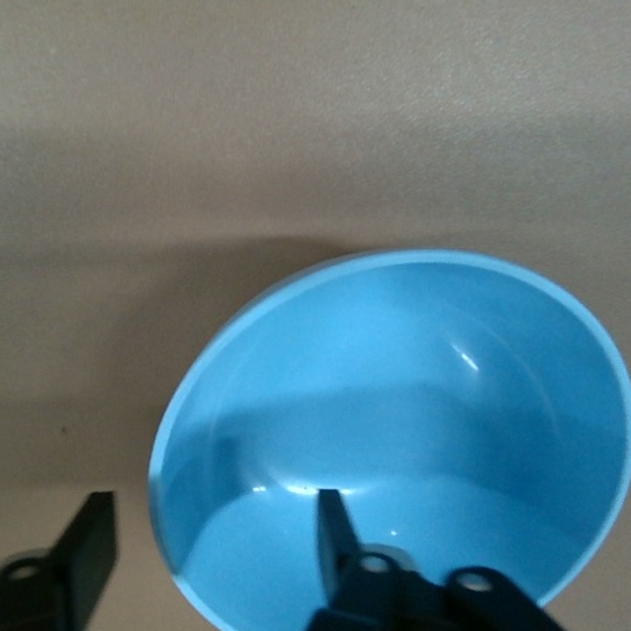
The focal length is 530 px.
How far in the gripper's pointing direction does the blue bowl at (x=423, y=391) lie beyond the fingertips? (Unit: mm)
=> 28 mm
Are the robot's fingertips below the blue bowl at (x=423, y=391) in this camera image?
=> Yes
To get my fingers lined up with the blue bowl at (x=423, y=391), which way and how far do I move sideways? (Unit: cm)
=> Right: 7.2 cm
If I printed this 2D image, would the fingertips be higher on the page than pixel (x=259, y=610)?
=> Yes
